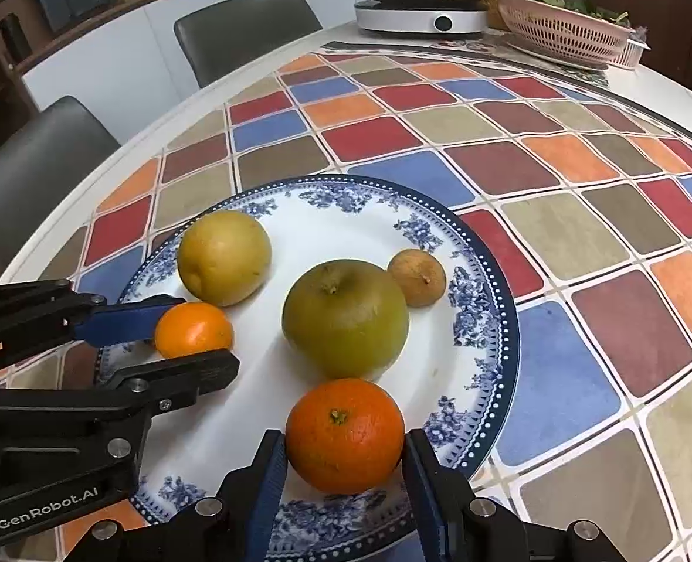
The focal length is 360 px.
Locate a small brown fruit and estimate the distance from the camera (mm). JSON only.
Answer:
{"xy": [417, 277], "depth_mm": 156}

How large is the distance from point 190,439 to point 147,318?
0.06 m

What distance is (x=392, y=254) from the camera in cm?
19.1

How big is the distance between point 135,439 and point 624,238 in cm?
27.9

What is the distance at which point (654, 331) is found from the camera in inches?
5.71

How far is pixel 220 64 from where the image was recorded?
647 mm

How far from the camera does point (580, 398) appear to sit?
13.2 centimetres

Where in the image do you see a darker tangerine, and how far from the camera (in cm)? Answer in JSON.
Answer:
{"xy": [345, 437], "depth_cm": 10.3}

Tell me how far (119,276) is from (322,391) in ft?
0.65

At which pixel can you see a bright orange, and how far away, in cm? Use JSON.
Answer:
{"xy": [194, 330], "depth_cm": 14.8}

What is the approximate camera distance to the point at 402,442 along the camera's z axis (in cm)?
11.0

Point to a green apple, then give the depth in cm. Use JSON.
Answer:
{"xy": [345, 320], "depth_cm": 12.3}

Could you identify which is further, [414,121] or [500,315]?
[414,121]

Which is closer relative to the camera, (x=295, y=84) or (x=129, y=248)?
(x=129, y=248)

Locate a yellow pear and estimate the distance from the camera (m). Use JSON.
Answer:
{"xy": [223, 256], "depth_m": 0.160}

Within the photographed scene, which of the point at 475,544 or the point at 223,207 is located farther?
the point at 223,207

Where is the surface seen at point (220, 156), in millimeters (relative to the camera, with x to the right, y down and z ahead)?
(-114, -118, 308)

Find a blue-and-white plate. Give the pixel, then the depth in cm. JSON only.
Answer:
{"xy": [480, 314], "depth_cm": 15.3}

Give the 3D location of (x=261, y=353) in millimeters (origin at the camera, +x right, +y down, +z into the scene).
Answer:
(-40, 34, 166)

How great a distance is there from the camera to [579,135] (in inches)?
10.79

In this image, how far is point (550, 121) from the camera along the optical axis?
0.29 metres

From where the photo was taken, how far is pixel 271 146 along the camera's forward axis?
301 millimetres

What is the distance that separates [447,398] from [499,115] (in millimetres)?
286
